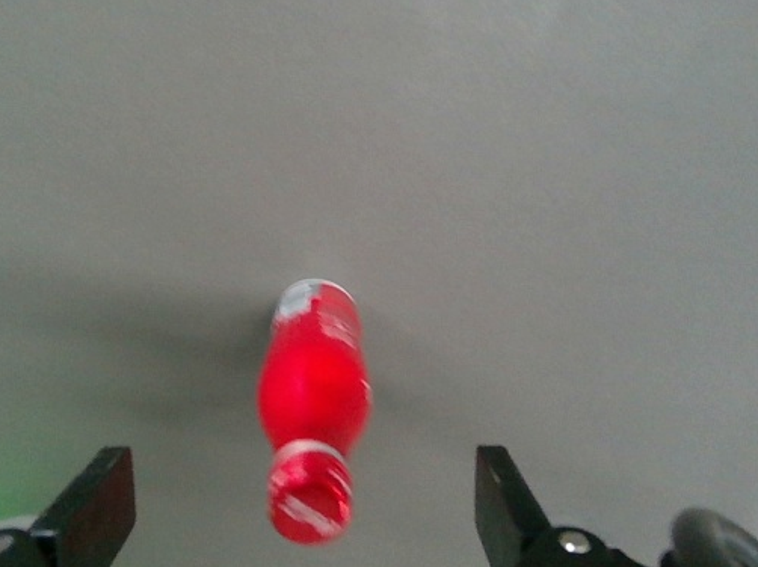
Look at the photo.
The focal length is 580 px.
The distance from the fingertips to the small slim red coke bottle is 6.6 centimetres.
